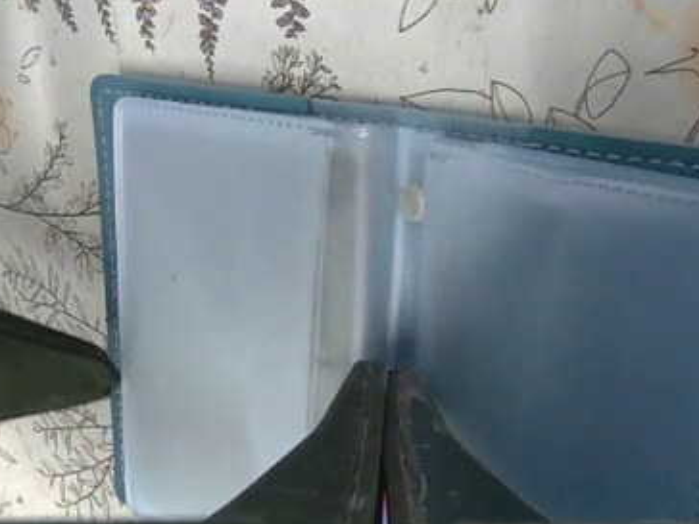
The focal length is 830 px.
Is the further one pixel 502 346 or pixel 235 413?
pixel 235 413

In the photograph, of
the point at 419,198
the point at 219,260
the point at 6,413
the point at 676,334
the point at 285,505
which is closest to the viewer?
the point at 285,505

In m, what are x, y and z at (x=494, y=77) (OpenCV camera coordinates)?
(0.023, -0.029, 0.132)

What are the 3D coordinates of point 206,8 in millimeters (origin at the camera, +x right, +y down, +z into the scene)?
(-28, -50, 166)

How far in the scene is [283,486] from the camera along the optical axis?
89 millimetres

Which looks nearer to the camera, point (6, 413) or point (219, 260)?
point (219, 260)

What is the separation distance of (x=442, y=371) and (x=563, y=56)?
5.4cm

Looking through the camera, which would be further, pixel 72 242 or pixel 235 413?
pixel 72 242

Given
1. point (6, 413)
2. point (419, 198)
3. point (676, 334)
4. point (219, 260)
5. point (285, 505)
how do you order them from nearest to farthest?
point (285, 505)
point (676, 334)
point (419, 198)
point (219, 260)
point (6, 413)

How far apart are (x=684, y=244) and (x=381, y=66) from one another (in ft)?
0.200

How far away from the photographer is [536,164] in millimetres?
125

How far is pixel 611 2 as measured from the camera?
119 mm

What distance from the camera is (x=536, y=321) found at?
12.7 centimetres

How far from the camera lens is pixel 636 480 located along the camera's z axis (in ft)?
0.397

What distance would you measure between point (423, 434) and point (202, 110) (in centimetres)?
8.3

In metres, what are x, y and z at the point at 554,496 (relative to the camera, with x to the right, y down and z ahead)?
(0.033, 0.037, 0.130)

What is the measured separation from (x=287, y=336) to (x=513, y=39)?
0.223 ft

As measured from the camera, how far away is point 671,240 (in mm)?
112

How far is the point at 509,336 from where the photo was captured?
0.427 ft

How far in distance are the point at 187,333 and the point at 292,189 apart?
0.042 meters

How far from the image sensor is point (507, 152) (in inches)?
5.07

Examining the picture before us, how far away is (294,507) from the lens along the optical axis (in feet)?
0.272

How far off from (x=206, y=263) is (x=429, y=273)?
0.160 feet
